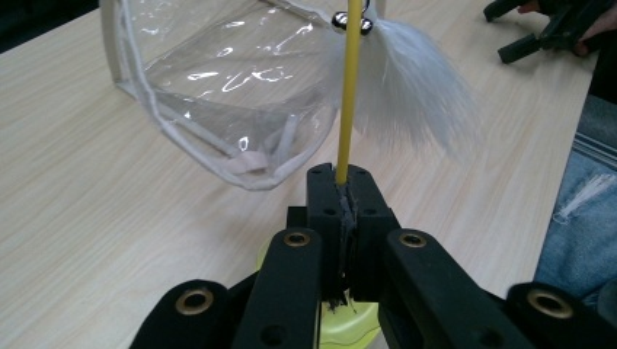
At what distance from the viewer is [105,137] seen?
1.042 ft

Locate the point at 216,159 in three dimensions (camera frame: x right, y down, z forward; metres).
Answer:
(-0.091, -0.015, 0.309)

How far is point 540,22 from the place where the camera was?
472mm

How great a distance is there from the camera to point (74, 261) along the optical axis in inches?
9.83

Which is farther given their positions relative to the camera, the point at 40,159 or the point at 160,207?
the point at 40,159

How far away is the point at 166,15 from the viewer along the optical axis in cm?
43.6

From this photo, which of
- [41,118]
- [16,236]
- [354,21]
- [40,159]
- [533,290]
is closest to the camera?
[533,290]

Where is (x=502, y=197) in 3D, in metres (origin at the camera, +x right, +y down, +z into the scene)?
(0.186, 0.021, 0.301)

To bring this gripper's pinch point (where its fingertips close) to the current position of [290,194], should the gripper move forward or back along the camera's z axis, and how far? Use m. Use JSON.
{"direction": "forward", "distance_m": 0.178}

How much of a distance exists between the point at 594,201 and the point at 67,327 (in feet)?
1.650

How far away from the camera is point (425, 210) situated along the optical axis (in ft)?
0.949

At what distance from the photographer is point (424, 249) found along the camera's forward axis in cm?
7.0

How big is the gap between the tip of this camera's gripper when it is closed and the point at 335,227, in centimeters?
3.2

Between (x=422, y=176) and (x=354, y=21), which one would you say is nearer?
(x=354, y=21)

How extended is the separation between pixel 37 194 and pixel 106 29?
159 mm

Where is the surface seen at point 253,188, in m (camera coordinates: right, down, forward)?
(-0.032, 0.008, 0.187)

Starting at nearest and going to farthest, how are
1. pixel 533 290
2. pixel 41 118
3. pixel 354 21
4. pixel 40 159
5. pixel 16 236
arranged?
pixel 533 290
pixel 354 21
pixel 16 236
pixel 40 159
pixel 41 118

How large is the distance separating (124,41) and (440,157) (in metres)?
0.285

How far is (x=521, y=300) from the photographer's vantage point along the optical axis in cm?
5.7

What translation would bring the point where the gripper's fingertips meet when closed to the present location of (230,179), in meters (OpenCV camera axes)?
(-0.056, -0.005, 0.075)

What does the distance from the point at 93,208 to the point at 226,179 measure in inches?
6.54

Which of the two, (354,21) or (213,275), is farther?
(213,275)

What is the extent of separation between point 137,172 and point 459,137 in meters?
0.328

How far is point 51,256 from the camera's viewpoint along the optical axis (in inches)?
9.87

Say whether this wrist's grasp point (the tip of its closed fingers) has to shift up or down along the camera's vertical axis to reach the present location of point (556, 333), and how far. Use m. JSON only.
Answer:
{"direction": "down", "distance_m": 0.018}

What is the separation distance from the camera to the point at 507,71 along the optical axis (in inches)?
15.90

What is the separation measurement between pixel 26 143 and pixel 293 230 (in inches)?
14.24
